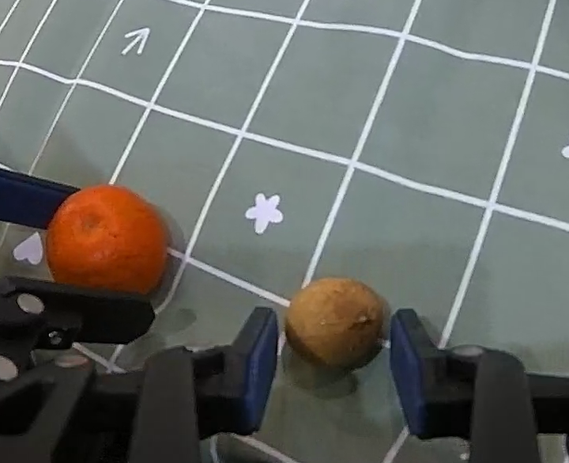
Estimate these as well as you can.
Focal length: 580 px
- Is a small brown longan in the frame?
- Yes.
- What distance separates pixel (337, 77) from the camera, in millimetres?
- Roughly 207 mm.
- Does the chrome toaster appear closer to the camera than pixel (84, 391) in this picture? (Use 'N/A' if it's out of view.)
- N/A
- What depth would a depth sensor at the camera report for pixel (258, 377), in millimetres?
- Roughly 114 mm.
